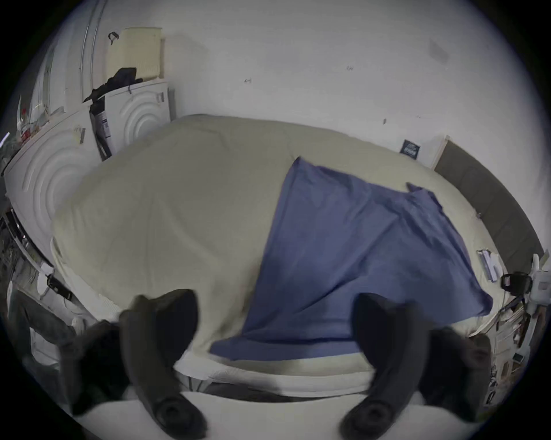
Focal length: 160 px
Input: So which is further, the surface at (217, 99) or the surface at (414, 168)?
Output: Probably the surface at (217, 99).
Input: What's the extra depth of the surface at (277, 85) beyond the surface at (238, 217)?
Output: That's about 52.9 centimetres.
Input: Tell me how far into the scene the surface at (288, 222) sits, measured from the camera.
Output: Around 29.5 centimetres.
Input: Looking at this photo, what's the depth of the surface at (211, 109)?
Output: The surface at (211, 109) sits about 97.1 centimetres away.
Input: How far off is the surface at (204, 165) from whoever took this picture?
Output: Roughly 41.3 centimetres from the viewpoint.
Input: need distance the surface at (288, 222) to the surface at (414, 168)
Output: About 96.4 centimetres apart.
